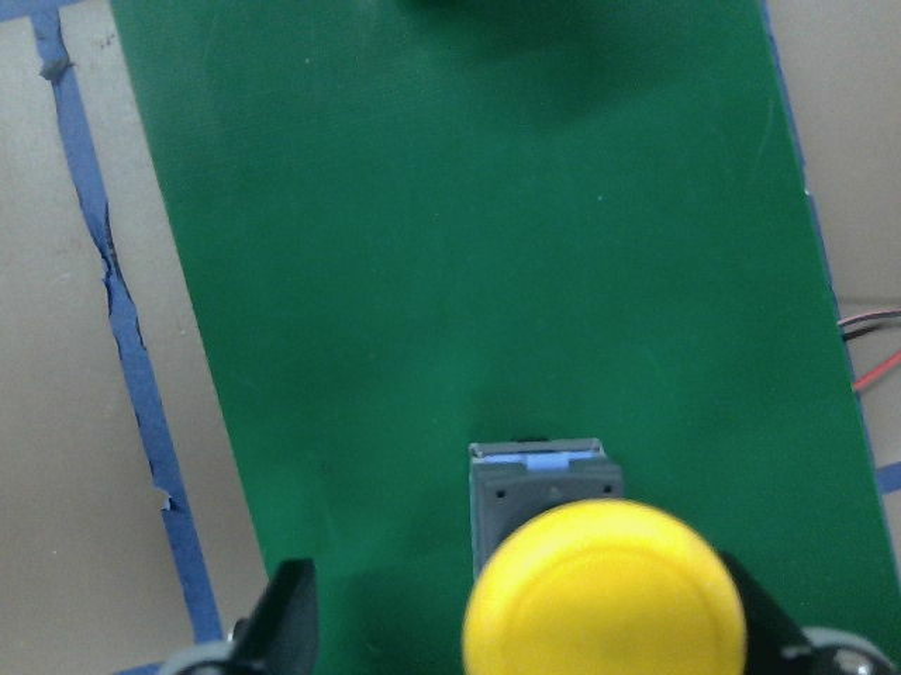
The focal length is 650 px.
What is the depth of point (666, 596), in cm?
10.1
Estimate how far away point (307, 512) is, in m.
0.156
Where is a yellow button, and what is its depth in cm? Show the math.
Position in the image: (606, 587)
Edge pixels: (475, 587), (734, 587)
Size in pixels = 734 - 475 = 259 px
Physical size ≈ 4.3 cm
Depth = focal length × physical size / size in pixels = 650 × 4.3 / 259 = 10.8 cm
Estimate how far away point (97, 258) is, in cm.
22.6
